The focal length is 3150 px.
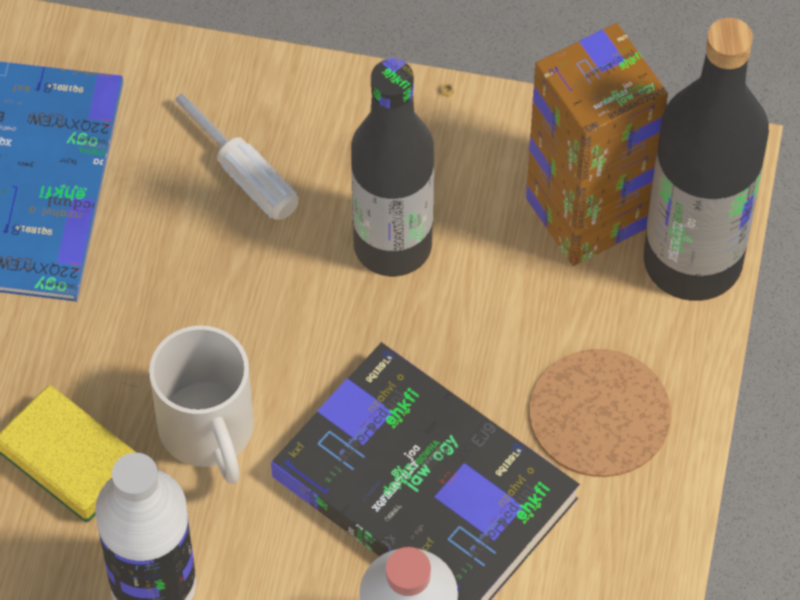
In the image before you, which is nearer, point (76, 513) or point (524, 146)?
point (76, 513)

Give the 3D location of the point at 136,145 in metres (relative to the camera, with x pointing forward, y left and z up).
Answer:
(2.427, 0.203, 0.119)

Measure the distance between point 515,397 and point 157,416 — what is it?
0.869 feet

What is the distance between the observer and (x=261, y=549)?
2.264m

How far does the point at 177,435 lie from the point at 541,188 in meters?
0.335

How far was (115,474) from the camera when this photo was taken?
209.2 cm

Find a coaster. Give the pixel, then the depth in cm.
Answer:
[600, 413], 231.2 cm

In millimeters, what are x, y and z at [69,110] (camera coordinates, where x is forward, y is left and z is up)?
(2430, 255, 146)

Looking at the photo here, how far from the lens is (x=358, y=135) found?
225.0 cm

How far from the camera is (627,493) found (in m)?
2.285

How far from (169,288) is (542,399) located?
0.294 meters

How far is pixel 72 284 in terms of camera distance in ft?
7.732

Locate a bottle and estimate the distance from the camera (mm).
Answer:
(707,173), 2200 mm

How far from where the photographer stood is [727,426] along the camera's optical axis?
2.311 metres

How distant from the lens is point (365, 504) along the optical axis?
2.253 m

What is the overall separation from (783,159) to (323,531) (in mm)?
1105

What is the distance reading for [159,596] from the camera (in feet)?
7.213
